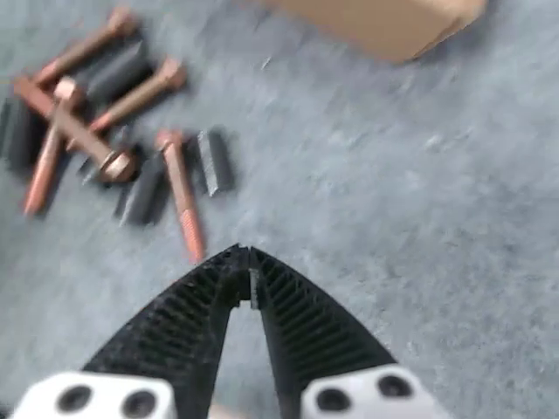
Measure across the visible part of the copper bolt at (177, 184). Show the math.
Actual size ~ 7.0 cm
Edges: (167, 130), (192, 260)
Size in the image = sqrt((192 - 167)**2 + (260 - 130)**2) = 132 px
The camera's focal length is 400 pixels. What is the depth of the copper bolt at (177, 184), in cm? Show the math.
Depth = focal length * actual size / size in the image = 400 * 7.0 / 132 = 21.2 cm
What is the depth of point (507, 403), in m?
0.244
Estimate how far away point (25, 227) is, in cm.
20.9
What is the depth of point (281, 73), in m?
0.214
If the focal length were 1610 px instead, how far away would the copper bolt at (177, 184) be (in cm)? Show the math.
Depth = focal length * actual size / size in the image = 1610 * 7.0 / 132 = 85.4 cm
